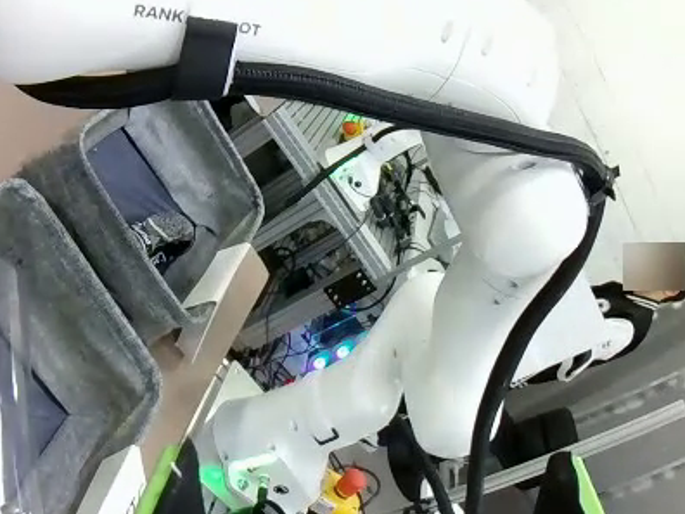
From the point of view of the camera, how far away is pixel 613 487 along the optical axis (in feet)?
8.859

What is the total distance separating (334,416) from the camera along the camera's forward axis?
76.5cm

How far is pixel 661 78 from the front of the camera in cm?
291.0

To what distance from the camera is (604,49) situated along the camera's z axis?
2.921m

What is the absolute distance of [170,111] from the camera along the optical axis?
0.751 metres

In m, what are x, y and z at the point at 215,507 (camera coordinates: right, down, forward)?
(-0.177, 0.343, 0.800)

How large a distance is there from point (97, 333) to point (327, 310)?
5.404 ft

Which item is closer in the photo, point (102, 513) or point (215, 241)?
point (102, 513)

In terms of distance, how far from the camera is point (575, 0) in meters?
2.850

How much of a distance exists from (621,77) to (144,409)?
124.13 inches

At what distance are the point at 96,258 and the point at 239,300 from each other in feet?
1.069

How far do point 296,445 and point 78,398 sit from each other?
377mm

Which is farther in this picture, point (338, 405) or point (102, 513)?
point (338, 405)

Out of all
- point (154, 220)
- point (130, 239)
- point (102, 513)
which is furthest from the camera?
point (154, 220)

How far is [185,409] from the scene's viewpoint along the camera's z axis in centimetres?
61.3

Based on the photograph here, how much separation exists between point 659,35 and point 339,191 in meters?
2.116

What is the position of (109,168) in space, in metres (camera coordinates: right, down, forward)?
(-0.276, -0.110, 0.708)

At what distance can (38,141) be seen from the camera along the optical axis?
644 millimetres

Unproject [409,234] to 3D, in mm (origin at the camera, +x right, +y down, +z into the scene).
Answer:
(235, -82, 2203)

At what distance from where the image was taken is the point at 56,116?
695 mm

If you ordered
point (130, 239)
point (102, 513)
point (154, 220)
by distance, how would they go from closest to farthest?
point (102, 513)
point (130, 239)
point (154, 220)

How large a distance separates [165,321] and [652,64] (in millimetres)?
3119

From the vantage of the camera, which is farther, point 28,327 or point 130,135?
point 130,135
